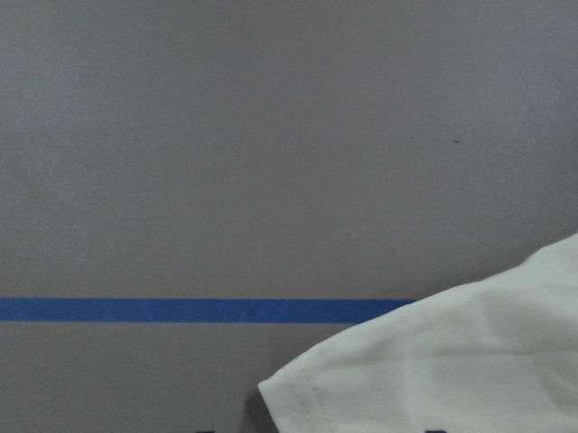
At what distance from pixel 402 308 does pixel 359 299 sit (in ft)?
0.062

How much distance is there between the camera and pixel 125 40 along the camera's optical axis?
230mm

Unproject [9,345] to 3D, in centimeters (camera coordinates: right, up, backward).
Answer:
(-11.7, -5.3, -17.5)

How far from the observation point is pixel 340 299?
176 millimetres

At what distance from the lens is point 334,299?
17.6 centimetres

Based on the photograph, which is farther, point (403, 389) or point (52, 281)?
point (52, 281)

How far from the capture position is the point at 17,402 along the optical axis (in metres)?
0.167

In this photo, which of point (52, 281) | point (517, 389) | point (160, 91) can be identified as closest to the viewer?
point (517, 389)

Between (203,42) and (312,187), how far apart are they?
10.4cm

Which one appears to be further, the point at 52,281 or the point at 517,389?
the point at 52,281

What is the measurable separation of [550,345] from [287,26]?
196mm

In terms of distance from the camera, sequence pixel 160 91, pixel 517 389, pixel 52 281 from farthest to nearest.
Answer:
pixel 160 91 > pixel 52 281 > pixel 517 389

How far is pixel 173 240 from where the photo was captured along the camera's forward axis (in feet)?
0.618

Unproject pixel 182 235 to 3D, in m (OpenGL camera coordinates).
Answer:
(-0.048, -0.008, -0.189)

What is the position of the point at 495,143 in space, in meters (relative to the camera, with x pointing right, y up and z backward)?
(0.098, 0.036, -0.199)

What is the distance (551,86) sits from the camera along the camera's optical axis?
209mm

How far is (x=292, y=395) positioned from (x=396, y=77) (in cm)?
15.9

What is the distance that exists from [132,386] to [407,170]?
0.495 ft

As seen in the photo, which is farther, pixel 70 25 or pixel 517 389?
pixel 70 25

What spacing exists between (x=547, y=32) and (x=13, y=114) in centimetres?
28.3

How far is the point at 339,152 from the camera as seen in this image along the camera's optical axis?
20.1cm

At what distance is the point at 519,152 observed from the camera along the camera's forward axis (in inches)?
7.75

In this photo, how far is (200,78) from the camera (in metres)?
0.219
